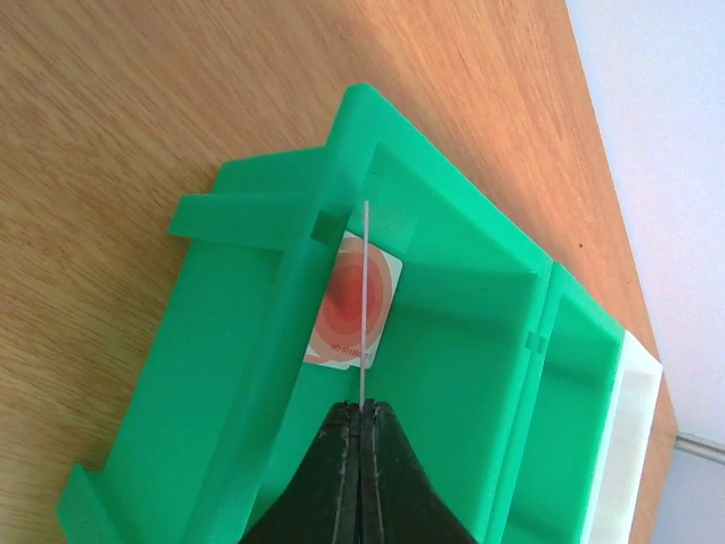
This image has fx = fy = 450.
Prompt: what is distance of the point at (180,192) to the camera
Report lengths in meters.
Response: 0.151 m

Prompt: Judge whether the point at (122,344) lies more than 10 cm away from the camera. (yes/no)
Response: yes

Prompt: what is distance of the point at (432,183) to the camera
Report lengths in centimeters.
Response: 12.2 cm

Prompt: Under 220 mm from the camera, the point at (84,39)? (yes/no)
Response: yes

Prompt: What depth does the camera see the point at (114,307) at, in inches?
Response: 5.5 in

